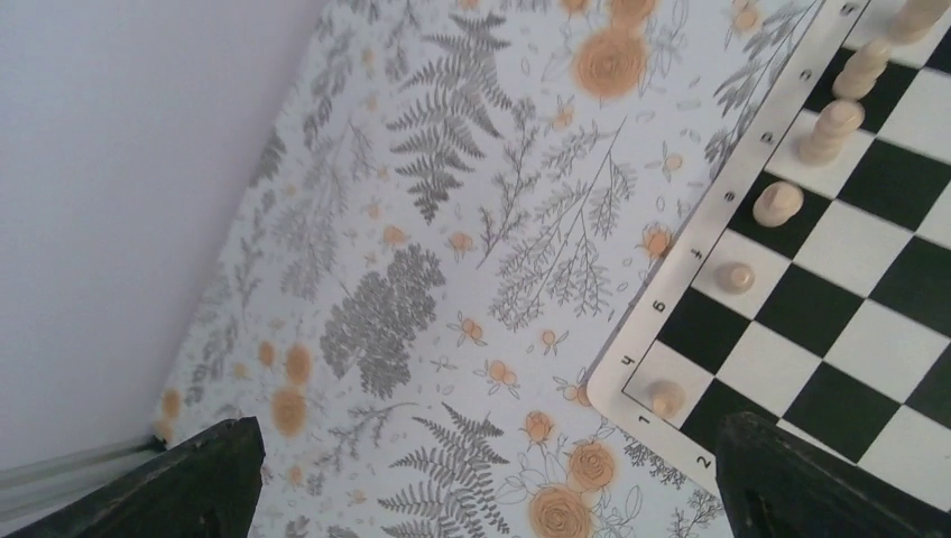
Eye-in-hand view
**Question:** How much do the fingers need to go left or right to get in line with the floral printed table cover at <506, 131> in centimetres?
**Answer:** 1.4 cm right.

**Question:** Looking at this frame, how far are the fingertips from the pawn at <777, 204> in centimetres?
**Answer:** About 21.4 cm.

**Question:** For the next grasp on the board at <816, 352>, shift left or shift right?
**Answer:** Right.

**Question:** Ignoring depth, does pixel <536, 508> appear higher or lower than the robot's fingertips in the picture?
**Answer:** Lower.

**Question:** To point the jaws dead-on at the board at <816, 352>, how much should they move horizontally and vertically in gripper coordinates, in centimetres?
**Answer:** 17.3 cm right, 7.4 cm down.

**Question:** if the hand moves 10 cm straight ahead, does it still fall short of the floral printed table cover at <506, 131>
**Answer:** Yes.

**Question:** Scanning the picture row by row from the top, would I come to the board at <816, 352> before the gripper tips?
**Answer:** Yes.

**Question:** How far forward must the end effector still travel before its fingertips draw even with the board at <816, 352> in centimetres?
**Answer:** About 13.9 cm.

